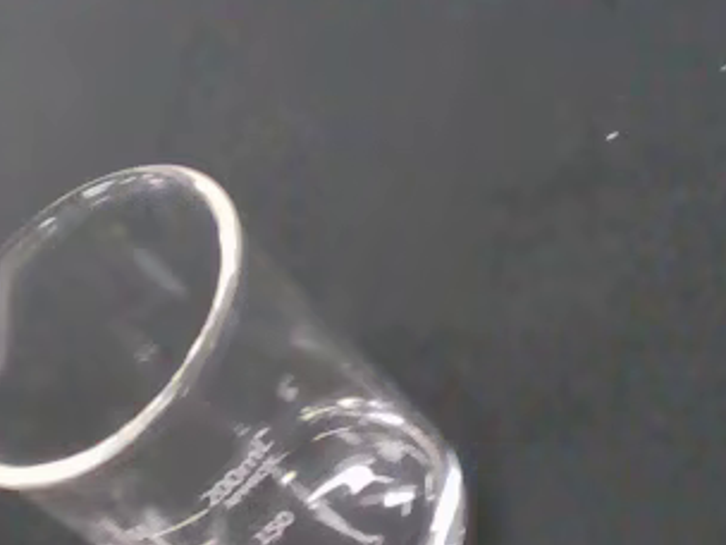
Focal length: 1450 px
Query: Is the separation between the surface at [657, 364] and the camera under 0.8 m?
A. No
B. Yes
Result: B
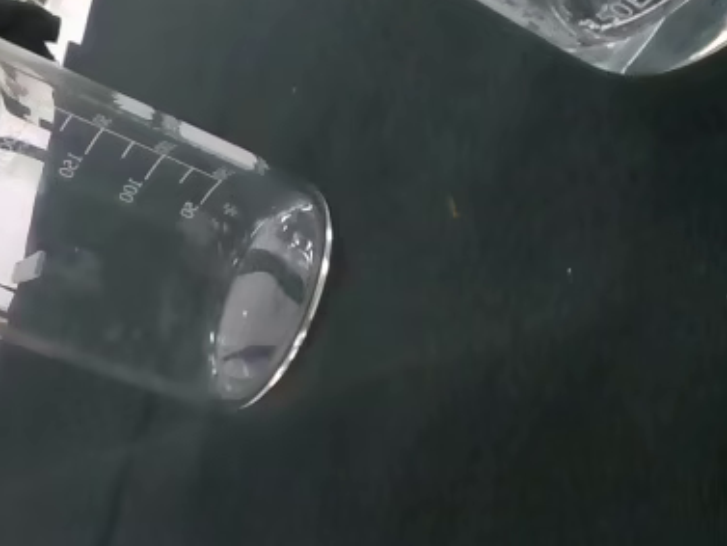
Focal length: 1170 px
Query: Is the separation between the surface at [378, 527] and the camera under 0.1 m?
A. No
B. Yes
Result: A
